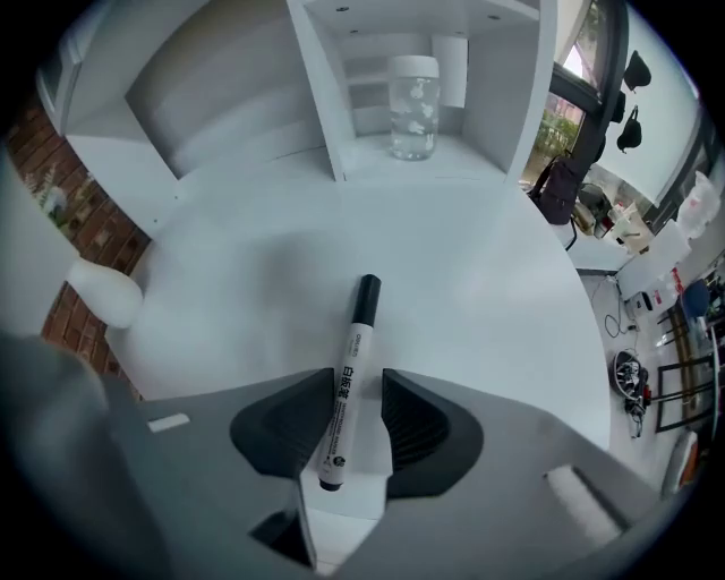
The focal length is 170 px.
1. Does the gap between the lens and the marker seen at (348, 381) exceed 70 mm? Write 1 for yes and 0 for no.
1
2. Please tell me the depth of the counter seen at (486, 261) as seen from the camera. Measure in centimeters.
13.0 cm
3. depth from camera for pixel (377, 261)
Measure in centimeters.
14.6 cm
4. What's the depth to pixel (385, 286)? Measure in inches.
5.2 in
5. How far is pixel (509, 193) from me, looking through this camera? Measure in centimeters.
17.5 cm
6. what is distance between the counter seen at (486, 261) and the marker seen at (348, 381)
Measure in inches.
5.8 in
